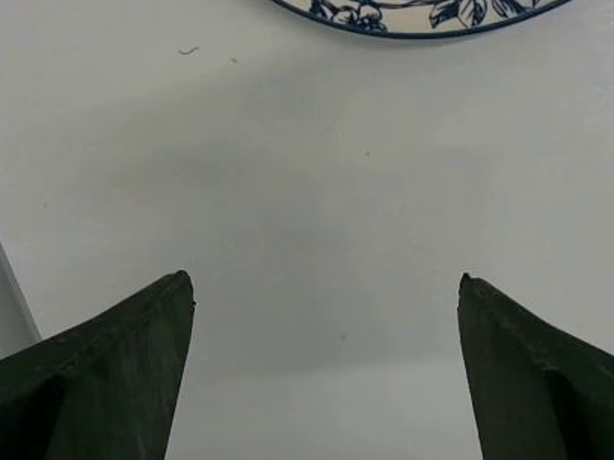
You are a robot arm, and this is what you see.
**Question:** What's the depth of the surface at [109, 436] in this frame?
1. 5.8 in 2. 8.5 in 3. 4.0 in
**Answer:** 3

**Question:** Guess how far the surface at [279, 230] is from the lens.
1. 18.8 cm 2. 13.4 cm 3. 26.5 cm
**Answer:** 3

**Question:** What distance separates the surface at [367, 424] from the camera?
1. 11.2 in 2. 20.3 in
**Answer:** 1

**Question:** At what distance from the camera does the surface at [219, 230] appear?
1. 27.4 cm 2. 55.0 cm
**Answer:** 1

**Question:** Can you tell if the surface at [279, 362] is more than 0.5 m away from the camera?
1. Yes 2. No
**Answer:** 2

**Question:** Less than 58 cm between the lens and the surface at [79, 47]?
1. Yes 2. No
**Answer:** 1

